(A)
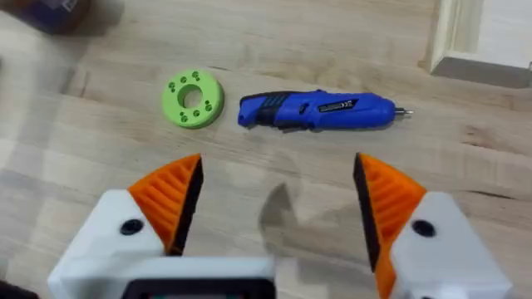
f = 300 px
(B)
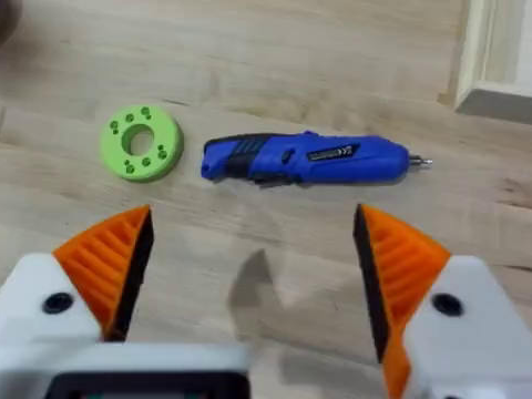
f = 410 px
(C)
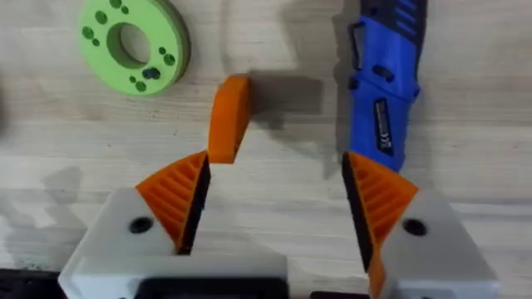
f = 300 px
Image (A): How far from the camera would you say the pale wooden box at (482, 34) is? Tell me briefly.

Approximately 14.6 inches.

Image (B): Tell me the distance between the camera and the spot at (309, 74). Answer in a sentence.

I'd say 18.1 inches.

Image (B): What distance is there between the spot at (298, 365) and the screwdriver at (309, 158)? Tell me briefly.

Approximately 7.8 inches.

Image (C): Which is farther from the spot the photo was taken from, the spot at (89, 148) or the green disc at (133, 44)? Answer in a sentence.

The spot at (89, 148) lies farther out.

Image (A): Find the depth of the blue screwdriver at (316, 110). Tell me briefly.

Depth: 15.2 inches.

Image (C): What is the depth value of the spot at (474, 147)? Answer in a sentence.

It's roughly 11.3 inches from the lens.

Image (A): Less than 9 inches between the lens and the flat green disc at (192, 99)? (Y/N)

N.

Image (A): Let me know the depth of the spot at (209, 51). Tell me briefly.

18.7 inches from the camera.

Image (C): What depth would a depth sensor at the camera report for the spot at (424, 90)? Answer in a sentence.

It's 10.5 inches away.

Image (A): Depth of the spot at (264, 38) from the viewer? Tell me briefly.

18.4 inches, roughly.

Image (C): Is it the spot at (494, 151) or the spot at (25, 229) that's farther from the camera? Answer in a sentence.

That would be the spot at (25, 229).

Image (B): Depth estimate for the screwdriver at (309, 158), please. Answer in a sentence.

I'd estimate 15.5 inches.

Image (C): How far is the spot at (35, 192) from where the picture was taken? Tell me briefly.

Close to 14.5 inches.

